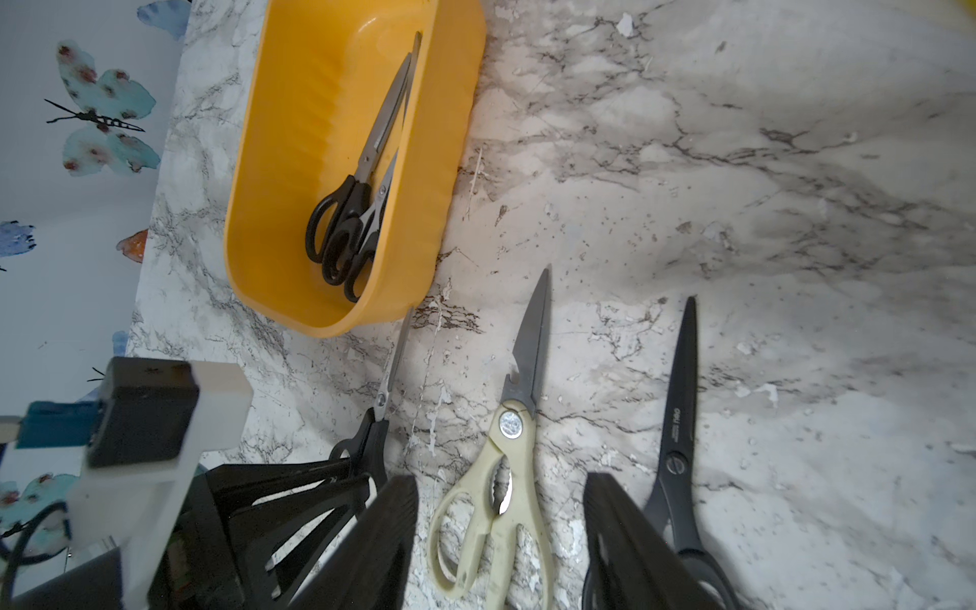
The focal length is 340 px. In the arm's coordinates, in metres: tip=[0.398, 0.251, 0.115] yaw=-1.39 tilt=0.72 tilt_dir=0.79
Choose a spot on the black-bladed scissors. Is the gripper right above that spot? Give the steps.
Black-bladed scissors: pixel (669, 505)
Where the gripper would land: (578, 421)
Gap right in the image ~ 0.043 m
Gap up in the image ~ -0.031 m
Image right, in the arm's axes = (cos(yaw), sin(yaw)) = (cos(-1.39), sin(-1.39)) = (0.180, -0.984)
Image up, in the arm's axes = (-sin(yaw), cos(yaw)) = (0.984, 0.180)
Move = gap right * image right + gap up * image up = 0.043 * (0.180, -0.984) + (-0.031) * (0.984, 0.180) = (-0.023, -0.048) m
New position = tip + move = (0.398, 0.251) + (-0.023, -0.048) = (0.375, 0.203) m
Length of the move = sqrt((-0.023)**2 + (-0.048)**2) = 0.053 m
Lined up (within 0.02 m)? 0.053 >= 0.02, so no
